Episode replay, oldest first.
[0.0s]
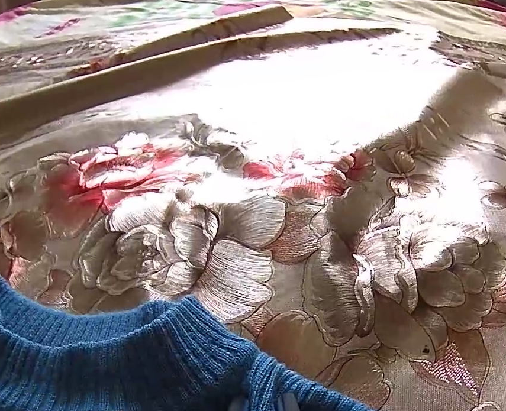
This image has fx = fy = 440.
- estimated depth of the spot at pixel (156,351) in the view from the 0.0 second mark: 0.156 m
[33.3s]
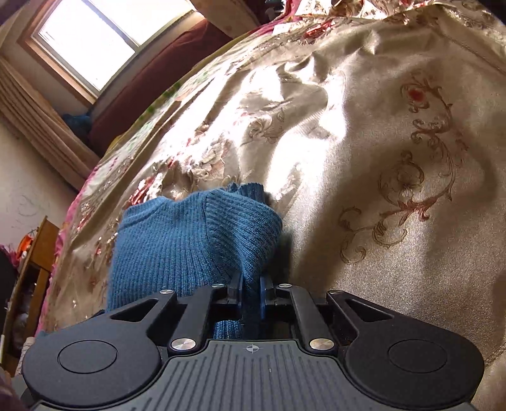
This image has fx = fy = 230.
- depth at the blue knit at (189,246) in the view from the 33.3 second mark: 0.177 m
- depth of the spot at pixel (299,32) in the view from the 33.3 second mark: 0.484 m
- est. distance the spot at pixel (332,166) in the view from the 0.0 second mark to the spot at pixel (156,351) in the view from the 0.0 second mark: 0.159 m
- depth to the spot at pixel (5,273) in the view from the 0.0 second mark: 0.225 m
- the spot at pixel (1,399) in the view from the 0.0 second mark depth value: 0.148 m
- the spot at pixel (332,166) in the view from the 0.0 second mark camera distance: 0.266 m
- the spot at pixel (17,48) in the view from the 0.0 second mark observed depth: 0.694 m
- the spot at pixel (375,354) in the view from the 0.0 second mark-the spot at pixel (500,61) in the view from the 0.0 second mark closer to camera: the spot at pixel (375,354) in the view from the 0.0 second mark
